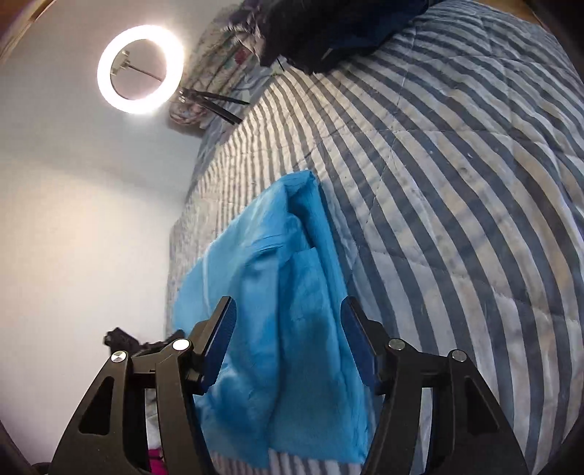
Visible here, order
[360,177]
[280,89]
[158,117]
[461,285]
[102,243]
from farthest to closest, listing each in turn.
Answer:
[158,117], [102,243], [280,89], [360,177], [461,285]

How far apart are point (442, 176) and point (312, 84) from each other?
0.311 meters

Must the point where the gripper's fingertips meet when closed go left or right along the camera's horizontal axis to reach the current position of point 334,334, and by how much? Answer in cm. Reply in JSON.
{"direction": "right", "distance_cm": 3.3}

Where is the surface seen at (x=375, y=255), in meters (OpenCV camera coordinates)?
(0.063, 0.007, 0.153)

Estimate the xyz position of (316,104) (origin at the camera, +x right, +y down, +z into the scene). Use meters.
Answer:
(0.044, -0.207, 0.286)

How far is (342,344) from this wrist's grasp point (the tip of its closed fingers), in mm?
55

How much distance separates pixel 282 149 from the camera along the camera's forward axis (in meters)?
0.307

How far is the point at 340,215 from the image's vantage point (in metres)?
0.189

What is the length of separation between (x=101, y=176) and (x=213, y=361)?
97.1 centimetres

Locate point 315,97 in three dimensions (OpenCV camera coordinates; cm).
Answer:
(4.5, -23.0, 29.7)

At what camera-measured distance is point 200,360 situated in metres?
0.069

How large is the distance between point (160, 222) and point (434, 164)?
0.883 meters

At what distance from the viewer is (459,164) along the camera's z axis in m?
0.116

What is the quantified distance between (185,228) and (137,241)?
0.283 m

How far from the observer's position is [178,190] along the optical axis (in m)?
0.900

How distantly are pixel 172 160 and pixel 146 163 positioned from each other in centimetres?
14.2

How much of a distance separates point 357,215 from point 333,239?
29mm

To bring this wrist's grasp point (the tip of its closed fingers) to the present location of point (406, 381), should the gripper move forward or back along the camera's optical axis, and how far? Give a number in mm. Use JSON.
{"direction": "back", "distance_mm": 77}

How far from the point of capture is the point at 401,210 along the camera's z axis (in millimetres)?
146

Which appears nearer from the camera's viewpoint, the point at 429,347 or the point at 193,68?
the point at 429,347

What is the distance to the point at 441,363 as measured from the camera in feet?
0.189

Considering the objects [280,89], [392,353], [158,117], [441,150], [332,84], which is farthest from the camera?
[158,117]

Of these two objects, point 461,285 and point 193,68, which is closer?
point 461,285

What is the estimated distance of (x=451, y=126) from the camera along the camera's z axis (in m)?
0.123

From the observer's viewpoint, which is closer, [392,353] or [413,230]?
[392,353]

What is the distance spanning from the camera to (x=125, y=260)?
61.7cm

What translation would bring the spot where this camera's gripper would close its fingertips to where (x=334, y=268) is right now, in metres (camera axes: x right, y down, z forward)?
(0.036, -0.018, 0.043)
